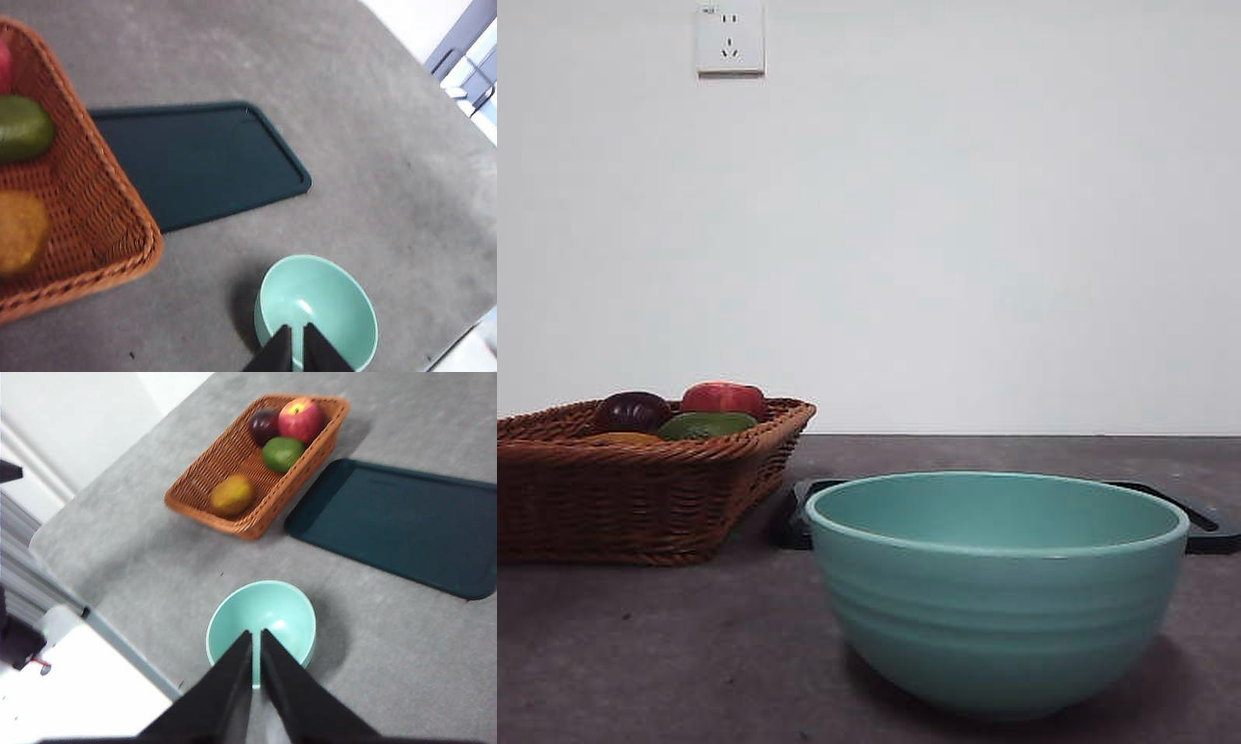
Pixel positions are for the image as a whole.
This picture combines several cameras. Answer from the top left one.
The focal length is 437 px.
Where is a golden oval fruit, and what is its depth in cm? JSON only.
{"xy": [10, 231], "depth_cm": 30.2}
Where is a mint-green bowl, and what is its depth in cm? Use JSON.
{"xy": [320, 298], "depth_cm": 44.6}
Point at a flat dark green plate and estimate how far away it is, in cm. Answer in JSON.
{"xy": [200, 159], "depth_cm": 50.4}
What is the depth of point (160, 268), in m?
0.40
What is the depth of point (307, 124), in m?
0.67
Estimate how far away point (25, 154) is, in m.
0.36
